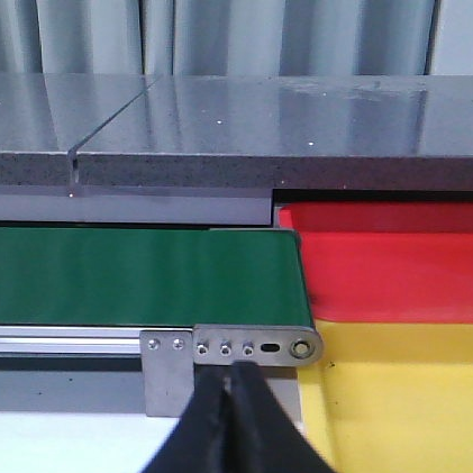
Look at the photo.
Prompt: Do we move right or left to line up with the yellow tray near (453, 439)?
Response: right

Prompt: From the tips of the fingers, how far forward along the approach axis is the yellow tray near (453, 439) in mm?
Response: 189 mm

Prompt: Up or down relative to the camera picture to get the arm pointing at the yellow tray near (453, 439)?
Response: down

